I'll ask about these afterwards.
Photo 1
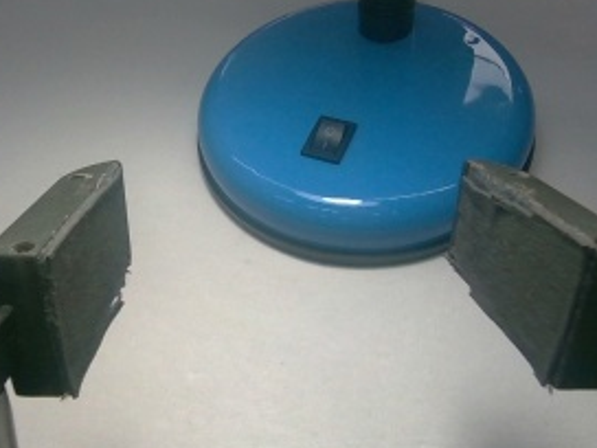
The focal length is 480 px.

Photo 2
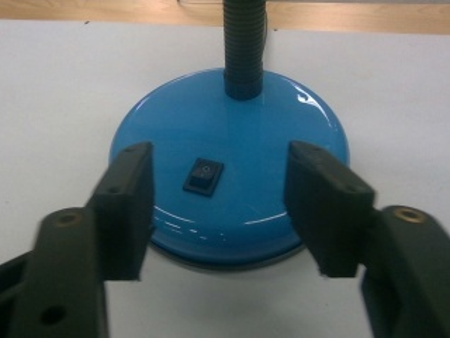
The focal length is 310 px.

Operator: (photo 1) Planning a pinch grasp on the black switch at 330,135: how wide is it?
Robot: 1.4 cm
